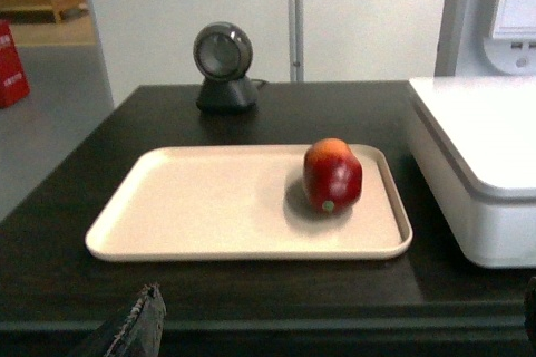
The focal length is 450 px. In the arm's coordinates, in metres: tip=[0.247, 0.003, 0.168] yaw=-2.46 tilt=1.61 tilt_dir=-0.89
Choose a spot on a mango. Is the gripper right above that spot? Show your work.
Mango: pixel (332, 175)
Where the gripper would land: below the picture
Offset right in the picture ~ 0.023 m
Offset up in the picture ~ 0.307 m
Picture right, in the arm's axes = (cos(yaw), sin(yaw)) = (cos(-2.46), sin(-2.46)) = (-0.777, -0.630)
Picture up, in the arm's axes = (-sin(yaw), cos(yaw)) = (0.630, -0.777)
Move = offset right * picture right + offset up * picture up = 0.023 * (-0.777, -0.630) + 0.307 * (0.630, -0.777) = (0.176, -0.253) m
New position = tip + move = (0.247, 0.003) + (0.176, -0.253) = (0.423, -0.250) m
Distance to move = sqrt(0.176**2 + (-0.253)**2) = 0.308 m
Lined up (within 0.02 m)? 0.308 >= 0.02, so no
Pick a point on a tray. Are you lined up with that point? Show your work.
Tray: pixel (202, 204)
Where the gripper would land: below the picture
Offset right in the picture ~ -0.112 m
Offset up in the picture ~ 0.342 m
Picture right, in the arm's axes = (cos(yaw), sin(yaw)) = (cos(-2.46), sin(-2.46)) = (-0.777, -0.630)
Picture up, in the arm's axes = (-sin(yaw), cos(yaw)) = (0.630, -0.777)
Move = offset right * picture right + offset up * picture up = -0.112 * (-0.777, -0.630) + 0.342 * (0.630, -0.777) = (0.302, -0.195) m
New position = tip + move = (0.247, 0.003) + (0.302, -0.195) = (0.549, -0.192) m
Distance to move = sqrt(0.302**2 + (-0.195)**2) = 0.359 m
Lined up (within 0.02 m)? 0.359 >= 0.02, so no
